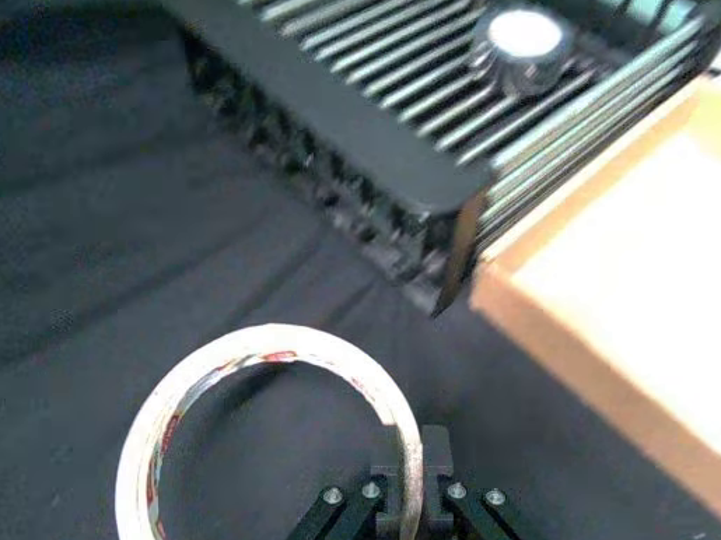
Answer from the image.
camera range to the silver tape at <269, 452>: 0.232 m
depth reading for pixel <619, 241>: 0.291 m
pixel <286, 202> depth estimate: 0.313 m
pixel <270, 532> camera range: 0.214 m
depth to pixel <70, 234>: 0.301 m
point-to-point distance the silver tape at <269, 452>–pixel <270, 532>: 0.031 m
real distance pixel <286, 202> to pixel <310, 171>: 0.025 m
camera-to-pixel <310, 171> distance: 0.300 m
